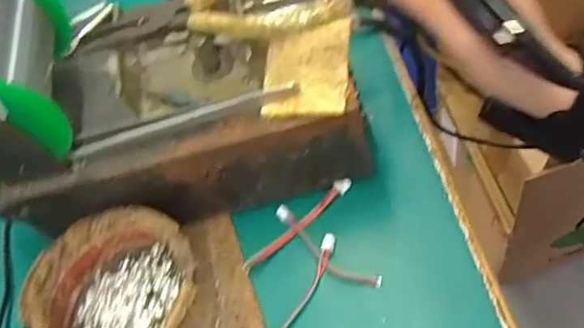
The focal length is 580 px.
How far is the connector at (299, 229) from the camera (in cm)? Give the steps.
Edges: (248, 272), (344, 179)
Real span: about 7.6 cm
Span in pixels = sqrt((344 - 248)^2 + (272 - 179)^2) = 134 px
Depth = focal length * real span / span in pixels = 580 * 7.6 / 134 = 32.9 cm
